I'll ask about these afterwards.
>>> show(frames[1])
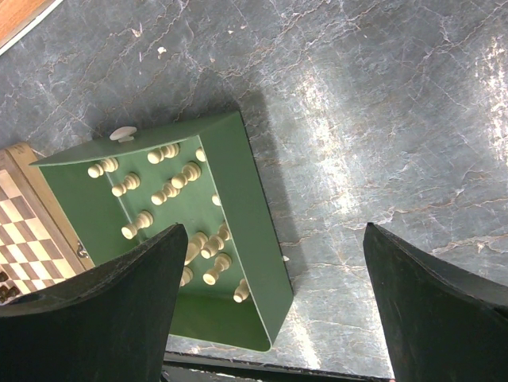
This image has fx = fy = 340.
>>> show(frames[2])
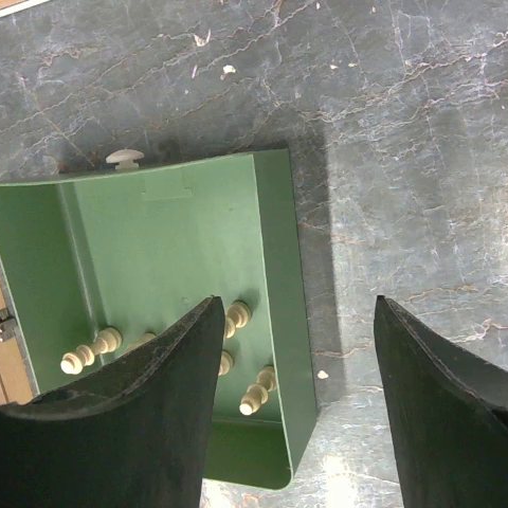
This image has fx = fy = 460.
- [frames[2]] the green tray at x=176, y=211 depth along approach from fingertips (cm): 14
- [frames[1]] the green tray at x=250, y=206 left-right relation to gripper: left
